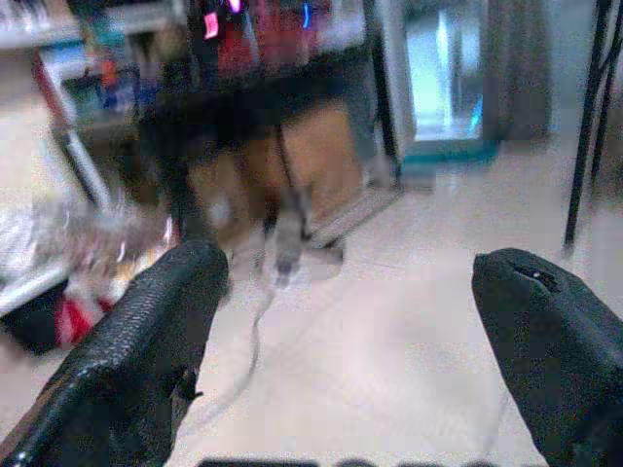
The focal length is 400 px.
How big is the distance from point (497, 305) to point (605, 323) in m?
0.023

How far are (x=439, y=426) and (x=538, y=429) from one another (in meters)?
0.856

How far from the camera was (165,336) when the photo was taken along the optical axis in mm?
67

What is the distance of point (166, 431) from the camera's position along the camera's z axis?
71 mm

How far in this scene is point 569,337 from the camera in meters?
0.067

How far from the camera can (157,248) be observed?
1199 millimetres

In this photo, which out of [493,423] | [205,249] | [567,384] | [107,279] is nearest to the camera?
[567,384]

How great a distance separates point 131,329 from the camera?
0.204 feet

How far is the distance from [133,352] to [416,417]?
0.904 metres

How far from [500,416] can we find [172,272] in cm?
91.4

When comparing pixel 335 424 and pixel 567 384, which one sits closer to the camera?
pixel 567 384

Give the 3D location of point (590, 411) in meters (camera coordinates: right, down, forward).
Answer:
(0.043, 0.028, 0.062)

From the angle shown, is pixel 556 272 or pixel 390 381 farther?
pixel 390 381

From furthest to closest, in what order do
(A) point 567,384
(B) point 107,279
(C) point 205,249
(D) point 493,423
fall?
(B) point 107,279 → (D) point 493,423 → (C) point 205,249 → (A) point 567,384

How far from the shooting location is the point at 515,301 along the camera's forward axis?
0.081 m

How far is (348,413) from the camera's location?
0.891m

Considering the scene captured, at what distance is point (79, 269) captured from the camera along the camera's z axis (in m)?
1.122

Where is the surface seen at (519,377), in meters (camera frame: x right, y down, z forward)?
(0.042, 0.029, 0.081)

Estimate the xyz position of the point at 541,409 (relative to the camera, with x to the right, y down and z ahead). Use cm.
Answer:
(4.2, 3.3, 7.4)

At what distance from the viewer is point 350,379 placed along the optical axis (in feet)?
3.155

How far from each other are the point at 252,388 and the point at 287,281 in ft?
1.460

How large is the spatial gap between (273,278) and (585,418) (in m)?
1.382
